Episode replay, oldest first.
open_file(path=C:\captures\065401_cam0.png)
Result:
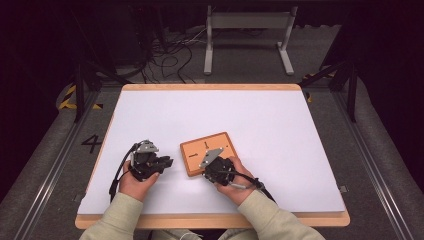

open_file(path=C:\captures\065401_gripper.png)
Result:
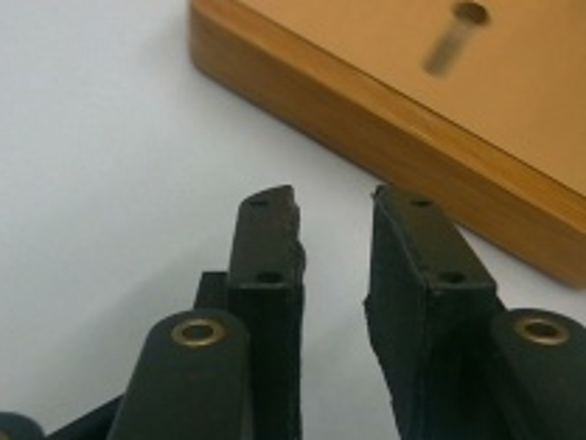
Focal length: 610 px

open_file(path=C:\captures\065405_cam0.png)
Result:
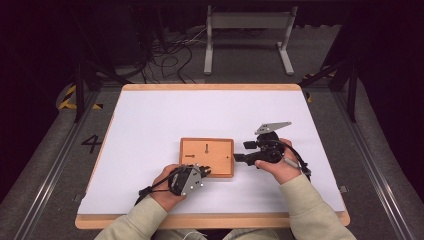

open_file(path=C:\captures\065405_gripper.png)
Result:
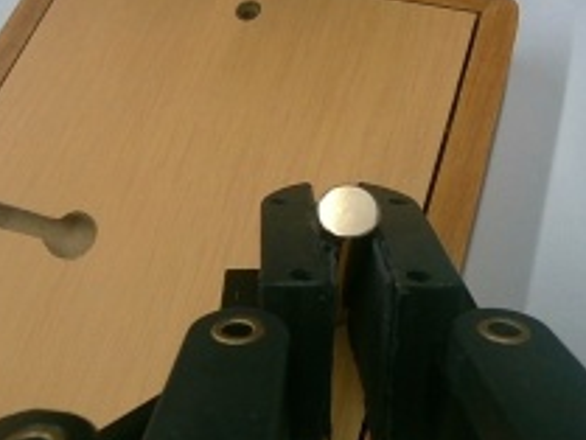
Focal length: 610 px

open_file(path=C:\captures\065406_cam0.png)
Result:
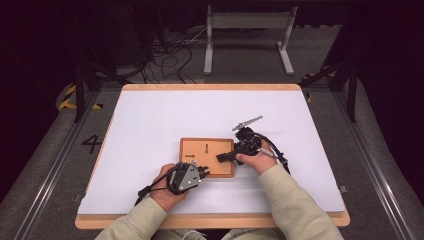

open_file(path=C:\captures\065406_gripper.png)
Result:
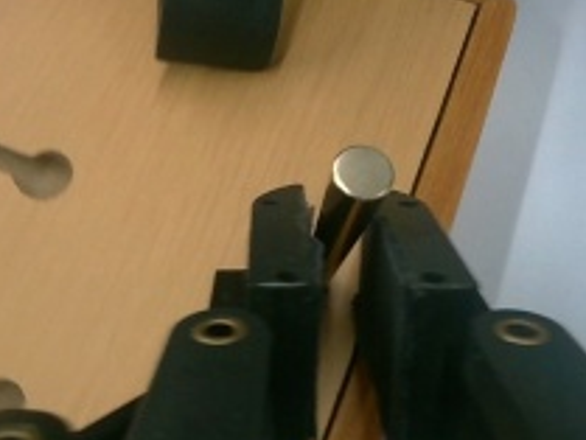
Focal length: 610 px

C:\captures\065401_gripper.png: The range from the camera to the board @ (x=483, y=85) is 15.1 cm.
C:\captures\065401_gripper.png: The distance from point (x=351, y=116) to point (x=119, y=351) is 7.6 cm.
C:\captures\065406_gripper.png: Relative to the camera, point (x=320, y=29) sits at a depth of 14.1 cm.
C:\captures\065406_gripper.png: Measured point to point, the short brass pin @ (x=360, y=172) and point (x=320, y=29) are 5.7 cm apart.
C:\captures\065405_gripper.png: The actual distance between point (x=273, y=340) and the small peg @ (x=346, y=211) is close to 3.2 cm.
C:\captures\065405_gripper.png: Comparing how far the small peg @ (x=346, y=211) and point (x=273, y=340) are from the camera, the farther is the small peg @ (x=346, y=211).
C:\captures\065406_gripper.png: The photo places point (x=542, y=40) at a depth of 16.9 cm.
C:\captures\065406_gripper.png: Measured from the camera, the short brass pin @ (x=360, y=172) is 9.7 cm away.
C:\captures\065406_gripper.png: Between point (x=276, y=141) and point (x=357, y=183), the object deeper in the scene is point (x=276, y=141).
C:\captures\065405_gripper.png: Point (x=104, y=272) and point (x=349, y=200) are 5.8 cm apart.
